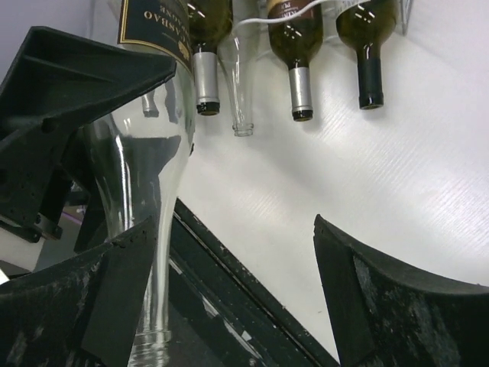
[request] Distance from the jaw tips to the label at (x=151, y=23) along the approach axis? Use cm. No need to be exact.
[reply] 14 cm
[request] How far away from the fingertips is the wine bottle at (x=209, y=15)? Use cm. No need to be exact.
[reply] 28 cm
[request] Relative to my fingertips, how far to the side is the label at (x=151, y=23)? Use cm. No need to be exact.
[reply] 6 cm left
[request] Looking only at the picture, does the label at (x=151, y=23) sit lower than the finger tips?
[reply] no
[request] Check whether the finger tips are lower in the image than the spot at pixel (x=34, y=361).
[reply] no
